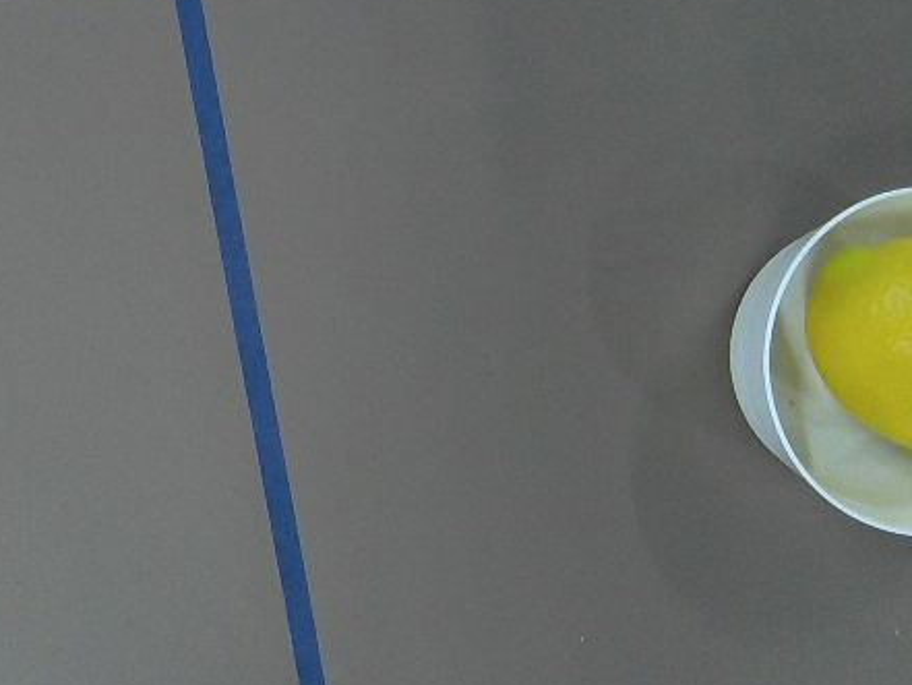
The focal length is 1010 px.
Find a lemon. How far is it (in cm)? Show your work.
Location: (859, 309)
Edge pixels: (859, 247), (859, 419)
Span in pixels = 419 - 247 = 172 px
True span ≈ 6.2 cm
Depth = focal length * true span / span in pixels = 1010 * 6.2 / 172 = 36.4 cm
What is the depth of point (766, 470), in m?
0.384
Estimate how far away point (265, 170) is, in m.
0.377
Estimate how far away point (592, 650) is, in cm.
38.0
